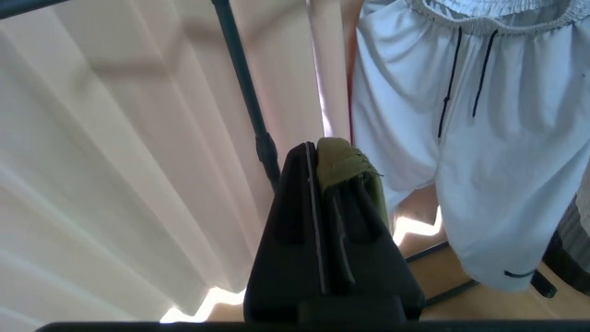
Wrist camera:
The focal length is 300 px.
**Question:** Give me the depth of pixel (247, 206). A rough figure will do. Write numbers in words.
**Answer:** Eighty-six centimetres

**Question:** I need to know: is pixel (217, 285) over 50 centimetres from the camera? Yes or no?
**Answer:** Yes

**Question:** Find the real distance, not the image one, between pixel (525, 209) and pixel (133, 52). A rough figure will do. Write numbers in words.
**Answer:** Seventy-nine centimetres

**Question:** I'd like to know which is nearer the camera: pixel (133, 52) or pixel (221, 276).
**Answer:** Pixel (133, 52)

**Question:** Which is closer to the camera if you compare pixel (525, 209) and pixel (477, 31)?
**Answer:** Pixel (477, 31)

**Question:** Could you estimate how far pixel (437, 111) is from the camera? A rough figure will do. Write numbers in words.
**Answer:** Fifty-nine centimetres

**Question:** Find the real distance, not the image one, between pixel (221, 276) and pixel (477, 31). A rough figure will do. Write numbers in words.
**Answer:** Ninety-eight centimetres

